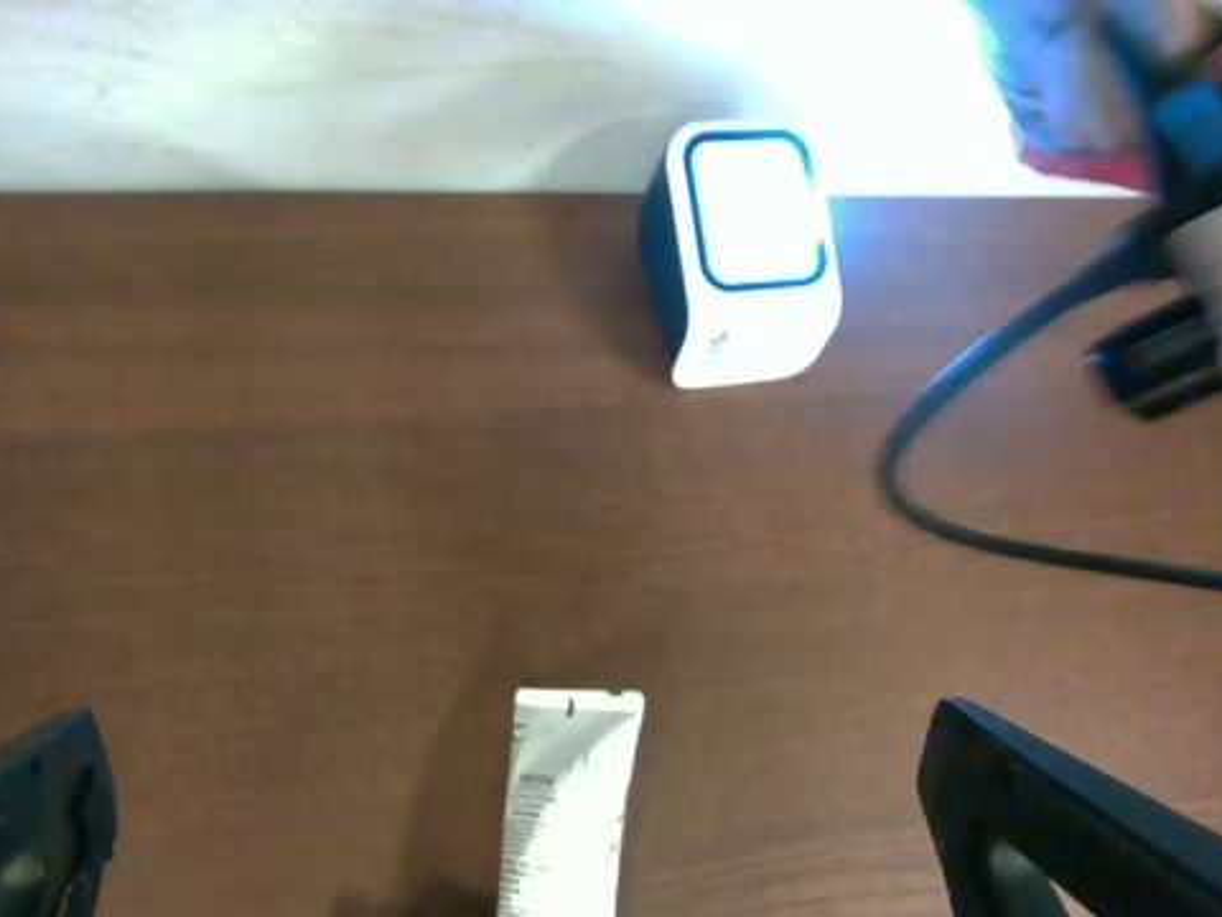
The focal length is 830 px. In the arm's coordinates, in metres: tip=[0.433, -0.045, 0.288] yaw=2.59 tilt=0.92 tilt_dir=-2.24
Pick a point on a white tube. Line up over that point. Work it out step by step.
White tube: pixel (551, 852)
Going straight down, the gripper lands at: (421, 832)
Error right in the picture ≈ 0.051 m
Error up in the picture ≈ -0.008 m
Picture right, in the arm's axes = (cos(yaw), sin(yaw)) = (cos(2.59), sin(2.59)) = (-0.852, 0.524)
Picture up, in the arm's axes = (-sin(yaw), cos(yaw)) = (-0.524, -0.852)
Move = error right × picture right + error up × picture up = 0.051 × (-0.852, 0.524) + (-0.008) × (-0.524, -0.852) = (-0.039, 0.034) m
Goal = tip + move = (0.433, -0.045) + (-0.039, 0.034) = (0.394, -0.011) m
Distance to move = √((-0.039)² + 0.034²) = 0.052 m
Already lined up (within 0.02 m)? 0.052 ≥ 0.02, so no
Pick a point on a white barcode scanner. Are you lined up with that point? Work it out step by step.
White barcode scanner: pixel (737, 245)
Going straight down, the gripper lands at: (421, 832)
Error right in the picture ≈ 0.148 m
Error up in the picture ≈ 0.285 m
Picture right, in the arm's axes = (cos(yaw), sin(yaw)) = (cos(2.59), sin(2.59)) = (-0.852, 0.524)
Picture up, in the arm's axes = (-sin(yaw), cos(yaw)) = (-0.524, -0.852)
Move = error right × picture right + error up × picture up = 0.148 × (-0.852, 0.524) + 0.285 × (-0.524, -0.852) = (-0.275, -0.165) m
Goal = tip + move = (0.433, -0.045) + (-0.275, -0.165) = (0.158, -0.210) m
Distance to move = √((-0.275)² + (-0.165)²) = 0.321 m
Lined up (within 0.02 m)? 0.321 ≥ 0.02, so no
